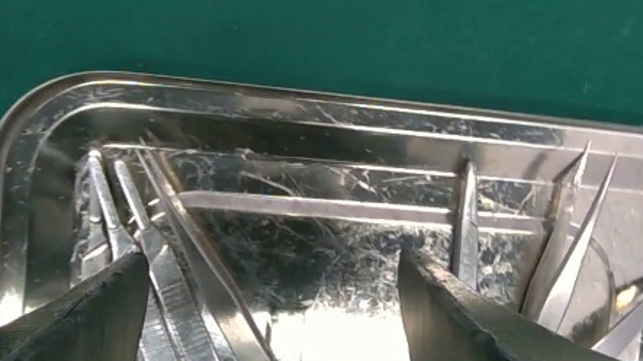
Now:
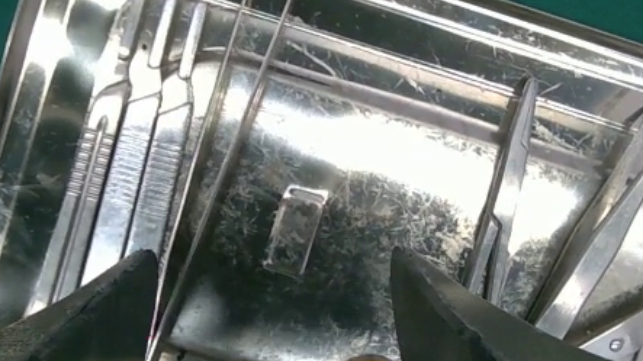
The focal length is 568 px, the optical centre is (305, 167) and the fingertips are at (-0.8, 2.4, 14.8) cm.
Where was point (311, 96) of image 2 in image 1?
[275, 219]
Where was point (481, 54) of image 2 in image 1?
[420, 149]
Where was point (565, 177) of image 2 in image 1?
[514, 240]
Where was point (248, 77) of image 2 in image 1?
[214, 214]
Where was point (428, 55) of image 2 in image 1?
[374, 159]
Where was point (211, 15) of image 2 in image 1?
[166, 163]
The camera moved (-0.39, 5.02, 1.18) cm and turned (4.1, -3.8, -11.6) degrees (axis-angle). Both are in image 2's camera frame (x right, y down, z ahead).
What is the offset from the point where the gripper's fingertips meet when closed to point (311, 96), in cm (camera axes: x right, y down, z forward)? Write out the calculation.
In image 1: (275, 219)
Lens distortion: small
Without the rotation = (275, 219) rotated by (-4.1, 3.8, 11.6) degrees = (298, 257)
Shift in y = 257 - 96 = 161 px
Pixels from centre = 257 - 167 = 90 px
Depth = (focal length * move down - pixels from centre * move ahead) / shift = (568 * 5.02 - 90 * 1.18) / 161 = (2851.36 - 106.2) / 161 = 2745.16 / 161 = 17.1 cm
Right of the camera = (x - centre x) * depth / focal length = (311 - 305) * 17.1 / 568 = 0.2 cm
Down from the camera = (y - centre y) * depth / focal length = (96 - 167) * 17.1 / 568 = -2.1 cm
Offset = (right, down, depth) - fingertips = (0.2, -2.1, 17.1) - (-0.8, 2.4, 14.8) = (1.0, -4.5, 2.3) cm
Would the fingertips close on that exact spot? no
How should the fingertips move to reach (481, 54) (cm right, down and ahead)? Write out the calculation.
In image 1: (420, 149)
Lens distortion: small
Without the rotation = (420, 149) rotated by (-4.1, 3.8, 11.6) degrees = (457, 217)
Shift in y = 217 - 54 = 163 px
Pixels from centre = 217 - 167 = 50 px
Depth = (focal length * move down - pixels from centre * move ahead) / shift = (568 * 5.02 - 50 * 1.18) / 163 = (2851.36 - 59) / 163 = 2792.36 / 163 = 17.1 cm
Right of the camera = (x - centre x) * depth / focal length = (481 - 305) * 17.1 / 568 = 5.3 cm
Down from the camera = (y - centre y) * depth / focal length = (54 - 167) * 17.1 / 568 = -3.4 cm
Offset = (right, down, depth) - fingertips = (5.3, -3.4, 17.1) - (-0.8, 2.4, 14.8) = (6.1, -5.8, 2.3) cm
Would the fingertips close on that exact spot? no
